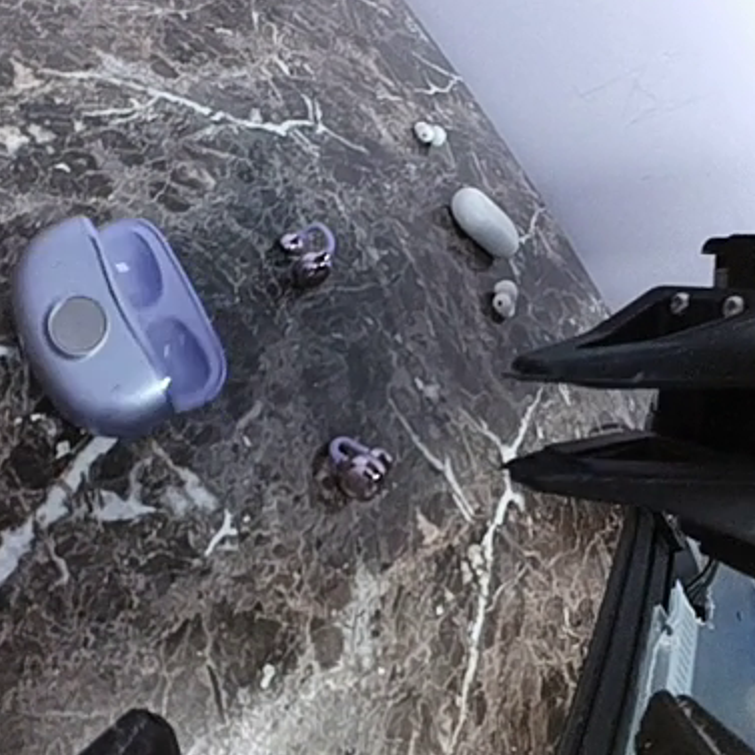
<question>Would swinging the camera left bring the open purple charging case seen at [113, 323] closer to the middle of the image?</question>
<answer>yes</answer>
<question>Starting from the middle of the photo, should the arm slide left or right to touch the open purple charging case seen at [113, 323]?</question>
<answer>left</answer>
